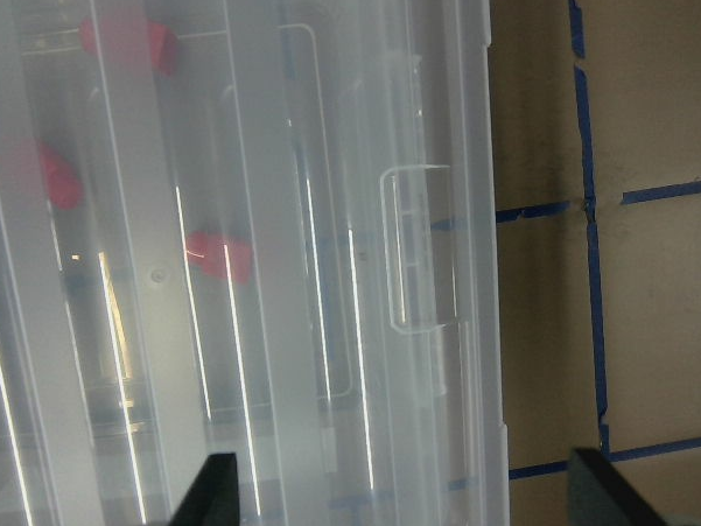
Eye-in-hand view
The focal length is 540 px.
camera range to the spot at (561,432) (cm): 48.4
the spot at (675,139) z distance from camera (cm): 44.6
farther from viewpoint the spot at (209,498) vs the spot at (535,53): spot at (535,53)
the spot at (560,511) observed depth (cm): 49.8
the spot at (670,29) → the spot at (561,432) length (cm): 35.5
